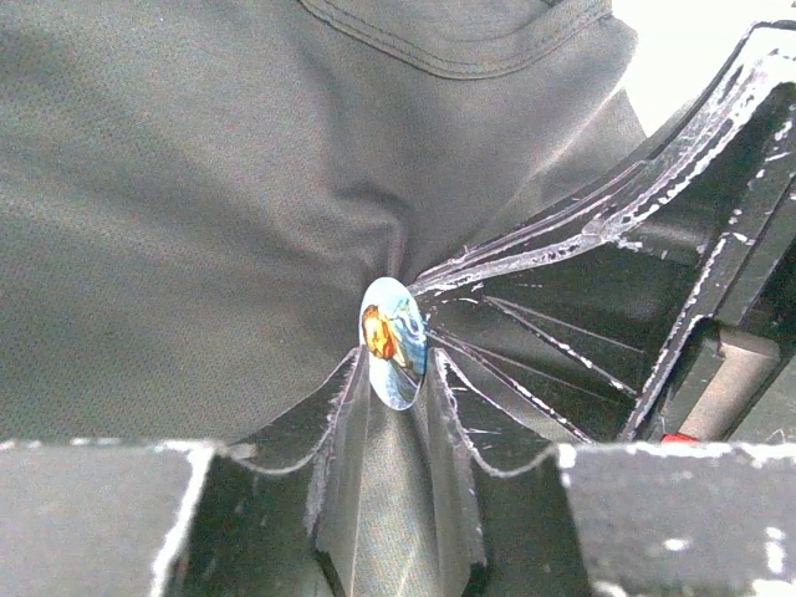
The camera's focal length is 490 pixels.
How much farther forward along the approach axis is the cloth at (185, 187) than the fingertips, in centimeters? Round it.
Around 4 cm.
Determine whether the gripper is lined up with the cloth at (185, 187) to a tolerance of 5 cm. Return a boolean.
False
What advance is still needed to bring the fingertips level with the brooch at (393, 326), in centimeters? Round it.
Around 1 cm.
